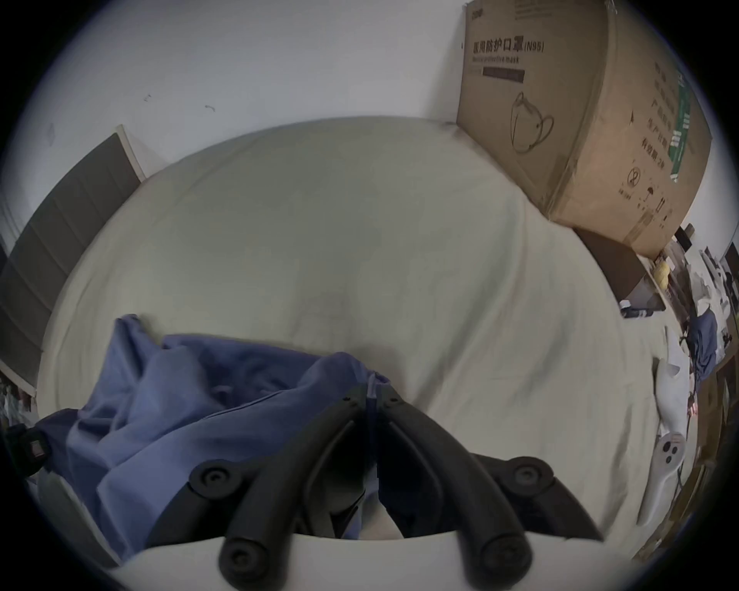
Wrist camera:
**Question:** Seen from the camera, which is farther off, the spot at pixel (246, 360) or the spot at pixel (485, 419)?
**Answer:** spot at pixel (246, 360)

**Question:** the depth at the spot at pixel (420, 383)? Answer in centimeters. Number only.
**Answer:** 13.6

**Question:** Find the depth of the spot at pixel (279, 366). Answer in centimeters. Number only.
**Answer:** 13.8

